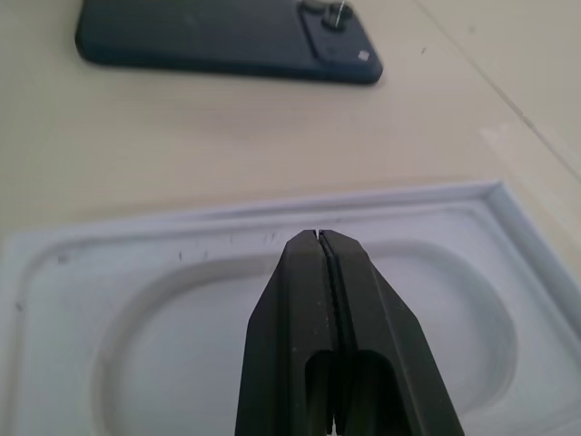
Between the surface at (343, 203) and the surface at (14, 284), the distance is 111 millimetres.
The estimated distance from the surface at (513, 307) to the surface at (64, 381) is 148 millimetres.
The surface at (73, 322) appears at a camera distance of 99 millimetres.
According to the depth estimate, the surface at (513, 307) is 133 millimetres from the camera.
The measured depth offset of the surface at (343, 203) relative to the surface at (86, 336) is 42 millimetres.
